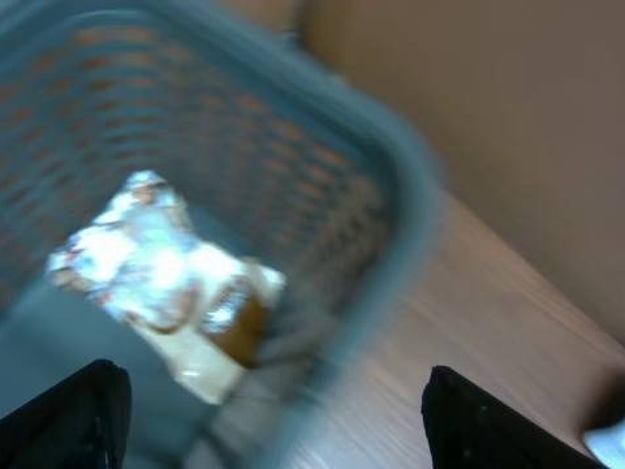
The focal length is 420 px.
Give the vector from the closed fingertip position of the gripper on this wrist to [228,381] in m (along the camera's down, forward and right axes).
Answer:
(0.108, 0.309, -0.072)

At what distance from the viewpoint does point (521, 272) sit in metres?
0.596

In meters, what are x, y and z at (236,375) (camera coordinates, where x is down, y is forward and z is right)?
(0.138, 0.408, -0.075)

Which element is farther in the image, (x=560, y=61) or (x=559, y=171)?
(x=559, y=171)

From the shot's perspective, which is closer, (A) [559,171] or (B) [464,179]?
(A) [559,171]

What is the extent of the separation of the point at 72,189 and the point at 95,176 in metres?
0.025

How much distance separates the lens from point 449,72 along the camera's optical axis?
1.794ft

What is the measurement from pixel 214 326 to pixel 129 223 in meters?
0.138

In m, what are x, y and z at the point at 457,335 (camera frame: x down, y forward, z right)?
(0.124, 0.538, 0.177)

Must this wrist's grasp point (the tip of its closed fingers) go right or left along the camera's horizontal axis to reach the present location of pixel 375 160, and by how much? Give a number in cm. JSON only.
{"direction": "right", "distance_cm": 4.9}

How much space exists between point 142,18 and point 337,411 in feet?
1.361

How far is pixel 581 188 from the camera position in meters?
0.509

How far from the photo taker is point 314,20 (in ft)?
2.176

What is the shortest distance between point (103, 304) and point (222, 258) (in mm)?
131

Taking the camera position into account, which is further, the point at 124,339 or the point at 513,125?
the point at 513,125

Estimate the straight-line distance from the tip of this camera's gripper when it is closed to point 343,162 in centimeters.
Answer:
21.9

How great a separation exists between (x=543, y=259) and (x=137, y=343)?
20.98 inches

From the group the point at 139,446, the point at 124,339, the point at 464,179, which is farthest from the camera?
the point at 464,179

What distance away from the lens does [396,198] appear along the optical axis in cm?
26.0

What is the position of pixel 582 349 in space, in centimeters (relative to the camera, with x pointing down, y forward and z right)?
(14.8, 57.1, 34.4)

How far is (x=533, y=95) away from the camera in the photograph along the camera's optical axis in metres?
0.488

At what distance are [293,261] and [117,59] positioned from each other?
24.1 centimetres

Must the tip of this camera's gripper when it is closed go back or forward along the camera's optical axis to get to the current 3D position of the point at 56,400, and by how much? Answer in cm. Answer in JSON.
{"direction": "back", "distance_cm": 2.6}

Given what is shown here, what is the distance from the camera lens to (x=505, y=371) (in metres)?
0.534

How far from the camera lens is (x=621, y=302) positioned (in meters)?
0.555

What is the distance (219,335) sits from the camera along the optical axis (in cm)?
40.6

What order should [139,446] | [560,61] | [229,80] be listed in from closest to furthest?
[229,80] < [139,446] < [560,61]
